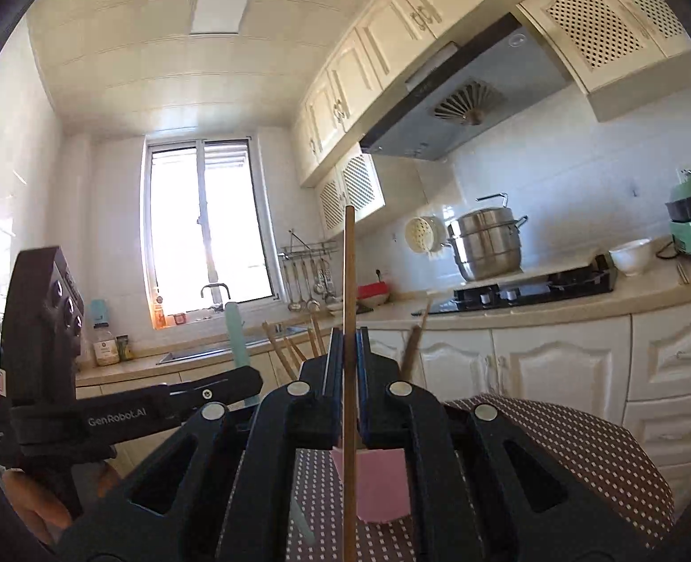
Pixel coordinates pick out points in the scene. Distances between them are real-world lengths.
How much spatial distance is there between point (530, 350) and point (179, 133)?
2459 millimetres

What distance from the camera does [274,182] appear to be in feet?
6.325

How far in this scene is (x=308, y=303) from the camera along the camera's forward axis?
1.885 metres

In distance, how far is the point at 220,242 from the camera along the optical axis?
179.1 centimetres

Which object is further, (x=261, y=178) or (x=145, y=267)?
(x=261, y=178)

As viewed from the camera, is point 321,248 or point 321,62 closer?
point 321,62

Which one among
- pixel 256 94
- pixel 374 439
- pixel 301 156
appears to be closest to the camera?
pixel 374 439

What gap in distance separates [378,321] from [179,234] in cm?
147.7

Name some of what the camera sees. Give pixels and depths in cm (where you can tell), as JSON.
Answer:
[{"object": "window", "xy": [201, 222]}, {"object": "pink cup", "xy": [384, 486], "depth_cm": 21.0}]

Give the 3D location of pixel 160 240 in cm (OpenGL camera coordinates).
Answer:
(-128.7, 26.4, -159.2)

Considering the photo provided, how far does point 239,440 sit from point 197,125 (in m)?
2.263

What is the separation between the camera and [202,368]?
1.039 metres

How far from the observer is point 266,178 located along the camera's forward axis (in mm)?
1905

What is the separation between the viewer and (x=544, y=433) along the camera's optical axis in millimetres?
252

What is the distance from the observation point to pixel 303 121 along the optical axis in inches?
69.20

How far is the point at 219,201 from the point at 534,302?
199.3cm

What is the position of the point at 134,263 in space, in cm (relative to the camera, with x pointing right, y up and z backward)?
(-136.8, 9.1, -140.0)

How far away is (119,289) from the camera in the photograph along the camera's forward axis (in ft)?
4.348
